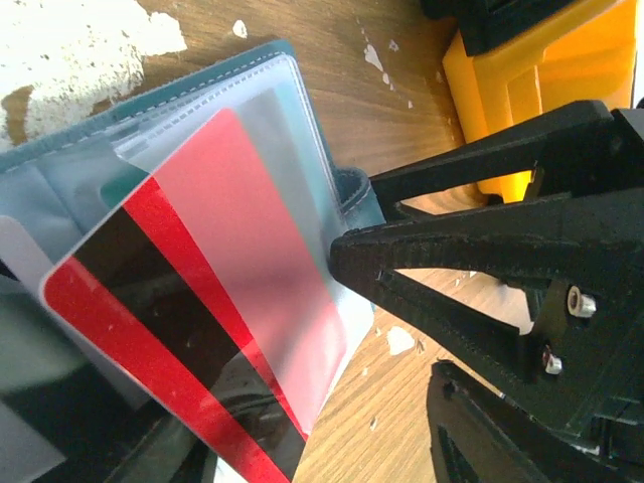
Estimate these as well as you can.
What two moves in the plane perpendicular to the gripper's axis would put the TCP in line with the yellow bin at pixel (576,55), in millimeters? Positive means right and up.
[193, 74]
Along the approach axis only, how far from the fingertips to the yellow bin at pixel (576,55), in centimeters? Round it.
26
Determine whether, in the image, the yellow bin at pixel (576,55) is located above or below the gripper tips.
above
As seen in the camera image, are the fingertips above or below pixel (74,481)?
above
